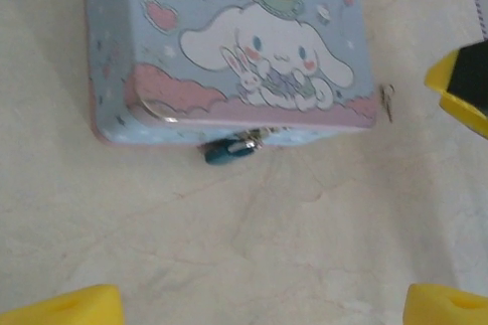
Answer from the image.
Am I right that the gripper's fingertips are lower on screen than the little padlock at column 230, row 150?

Yes.

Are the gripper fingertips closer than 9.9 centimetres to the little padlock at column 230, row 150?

No.

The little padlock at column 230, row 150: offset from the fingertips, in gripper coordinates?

Left by 1.9 centimetres, down by 3.4 centimetres and forward by 15.9 centimetres.

